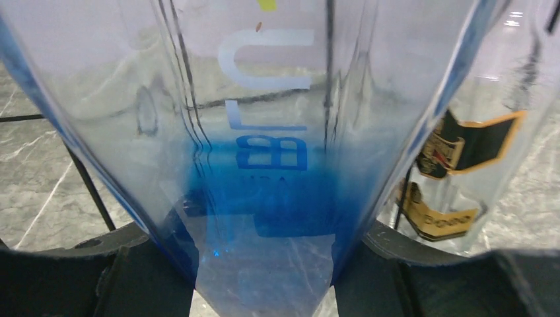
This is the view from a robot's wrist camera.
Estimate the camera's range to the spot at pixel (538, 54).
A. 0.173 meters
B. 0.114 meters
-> A
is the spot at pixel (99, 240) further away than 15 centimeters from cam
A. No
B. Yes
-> A
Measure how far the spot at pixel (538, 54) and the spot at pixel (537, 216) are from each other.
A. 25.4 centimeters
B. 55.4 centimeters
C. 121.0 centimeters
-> A
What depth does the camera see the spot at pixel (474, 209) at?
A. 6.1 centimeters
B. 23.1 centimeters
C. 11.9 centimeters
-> B
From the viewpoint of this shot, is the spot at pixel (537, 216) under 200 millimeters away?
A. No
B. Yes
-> A
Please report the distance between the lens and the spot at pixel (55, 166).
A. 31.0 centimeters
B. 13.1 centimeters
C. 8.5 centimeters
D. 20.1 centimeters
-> A
